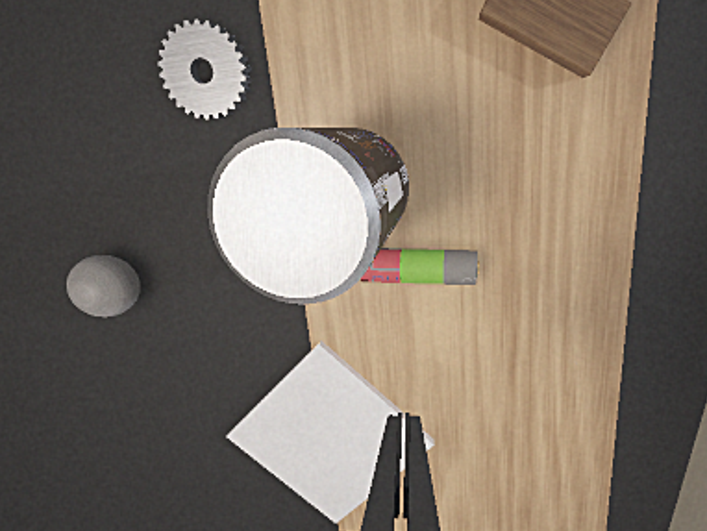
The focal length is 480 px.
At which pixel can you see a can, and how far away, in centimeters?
[306,209], 18.1 centimeters

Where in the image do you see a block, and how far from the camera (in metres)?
(552,8), 0.237 metres

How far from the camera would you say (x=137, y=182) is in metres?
0.33

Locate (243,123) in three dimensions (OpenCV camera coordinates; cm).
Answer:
(-6.3, -8.3, 30.6)

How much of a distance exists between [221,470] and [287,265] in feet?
0.87

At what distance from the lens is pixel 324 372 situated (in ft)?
1.08

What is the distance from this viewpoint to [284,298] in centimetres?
19.4

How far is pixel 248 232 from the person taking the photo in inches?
7.41

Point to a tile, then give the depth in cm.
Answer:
(321, 432), 34.4 cm

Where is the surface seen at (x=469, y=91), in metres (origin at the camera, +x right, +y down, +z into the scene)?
(0.066, -0.095, 0.272)

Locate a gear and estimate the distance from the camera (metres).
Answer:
[187, 61], 0.294 metres

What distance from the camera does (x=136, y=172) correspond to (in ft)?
1.08

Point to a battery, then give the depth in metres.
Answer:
(424, 267), 0.282 metres

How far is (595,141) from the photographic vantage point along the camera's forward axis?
0.26m

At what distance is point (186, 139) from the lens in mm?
317

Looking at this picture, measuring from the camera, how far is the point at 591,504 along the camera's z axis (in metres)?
0.32

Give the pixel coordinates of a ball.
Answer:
(102, 285)

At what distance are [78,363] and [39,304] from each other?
0.05 metres
